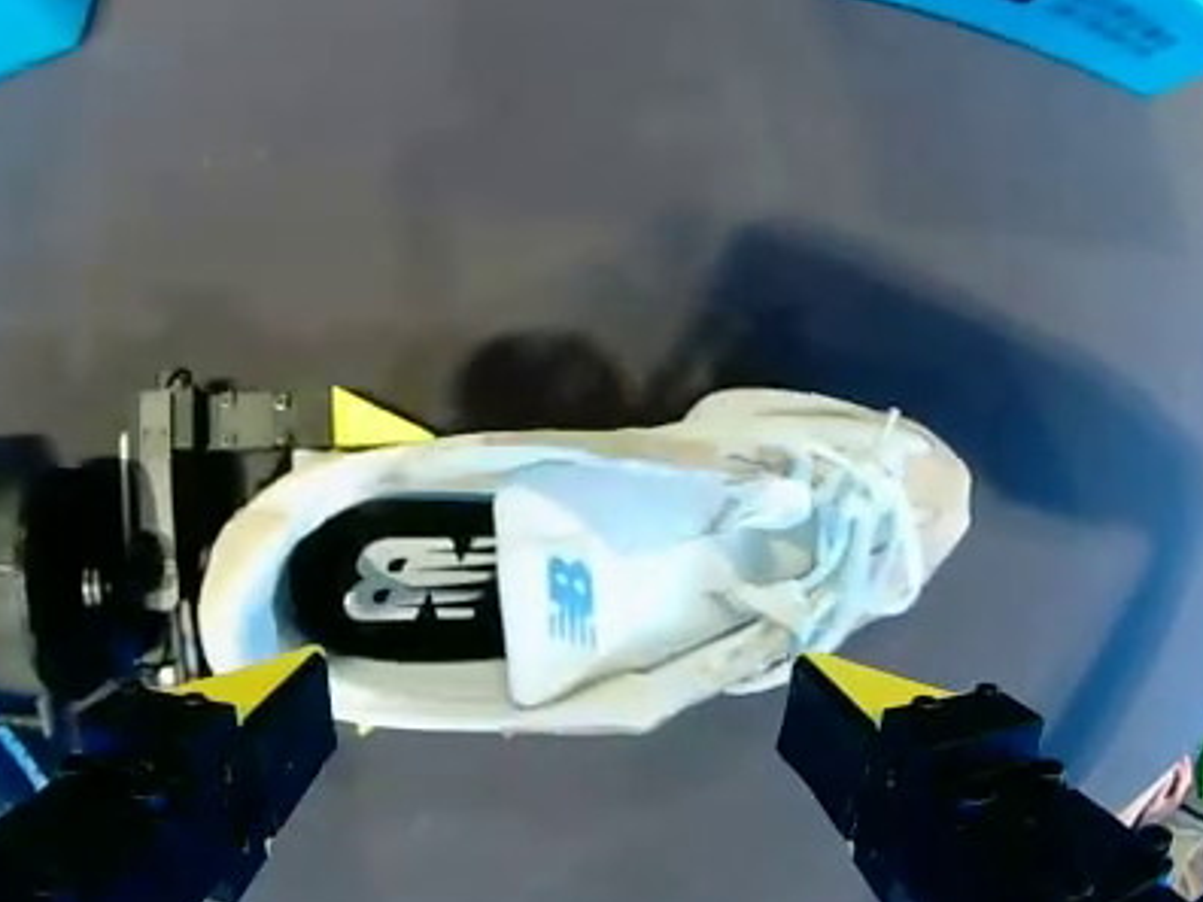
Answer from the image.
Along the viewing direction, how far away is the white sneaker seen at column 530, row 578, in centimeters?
roughly 16 centimeters

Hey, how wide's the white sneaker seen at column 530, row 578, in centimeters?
roughly 8 centimeters

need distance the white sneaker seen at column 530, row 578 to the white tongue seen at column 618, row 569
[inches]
roughly 1 inch

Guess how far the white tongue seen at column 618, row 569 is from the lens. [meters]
roughly 0.17 meters

